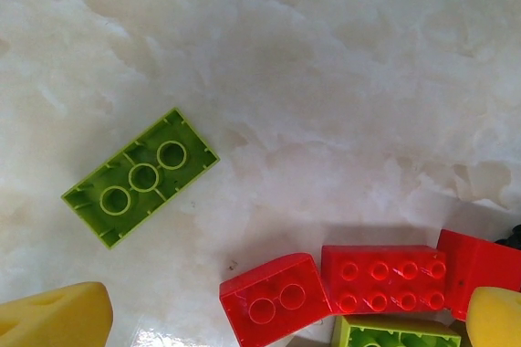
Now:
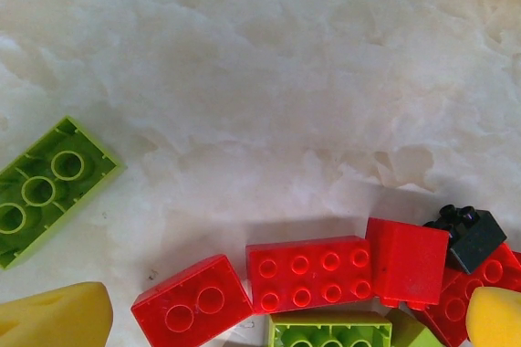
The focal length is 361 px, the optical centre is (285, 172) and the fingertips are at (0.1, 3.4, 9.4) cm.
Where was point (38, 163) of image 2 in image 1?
[140, 149]
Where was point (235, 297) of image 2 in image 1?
[316, 296]
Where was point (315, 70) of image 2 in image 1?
[404, 78]
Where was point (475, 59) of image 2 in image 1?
out of view
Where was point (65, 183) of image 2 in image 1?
[164, 171]
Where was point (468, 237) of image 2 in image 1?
out of view
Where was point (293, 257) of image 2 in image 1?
[373, 263]
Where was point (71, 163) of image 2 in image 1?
[170, 152]
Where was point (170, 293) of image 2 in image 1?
[255, 286]
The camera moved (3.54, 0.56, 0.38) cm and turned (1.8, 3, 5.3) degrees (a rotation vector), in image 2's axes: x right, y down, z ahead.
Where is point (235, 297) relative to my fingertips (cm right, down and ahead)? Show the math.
Match in image 1: (316, 296)
Lens distortion: small
With the camera's turn undone = (316, 296) rotated by (-1.8, -3, -5.3) degrees = (309, 306)
Shift in x = 309 - 235 = 74 px
Pixels from centre = 309 - 285 = 24 px
Depth = (focal length · move right - pixels from centre · move ahead) / shift = (361 · 3.54 - 24 · 0.38) / 74 = (1277.94 - 9.12) / 74 = 1268.82 / 74 = 17.1 cm
Right of the camera = (x - centre x) · depth / focal length = (235 - 285) · 17.1 / 361 = -2.4 cm
Down from the camera = (y - centre y) · depth / focal length = (297 - 172) · 17.1 / 361 = 5.9 cm
Offset = (right, down, depth) - fingertips = (-2.4, 5.9, 17.1) - (0.1, 3.4, 9.4) = (-2.5, 2.5, 7.7) cm
Between the fingers? no
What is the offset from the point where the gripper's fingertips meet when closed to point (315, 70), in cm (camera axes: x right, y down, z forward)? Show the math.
Match in image 1: (404, 78)
Lens distortion: small
With the camera's turn undone = (404, 78) rotated by (-1.8, -3, -5.3) degrees = (374, 82)
Shift in x = 374 - 315 = 59 px
Pixels from centre = 374 - 285 = 89 px
Depth = (focal length · move right - pixels from centre · move ahead) / shift = (361 · 3.54 - 89 · 0.38) / 59 = (1277.94 - 33.82) / 59 = 1244.12 / 59 = 21.1 cm
Right of the camera = (x - centre x) · depth / focal length = (315 - 285) · 21.1 / 361 = 1.8 cm
Down from the camera = (y - centre y) · depth / focal length = (70 - 172) · 21.1 / 361 = -6.0 cm
Offset = (right, down, depth) - fingertips = (1.8, -6.0, 21.1) - (0.1, 3.4, 9.4) = (1.7, -9.4, 11.7) cm
Between the fingers? no
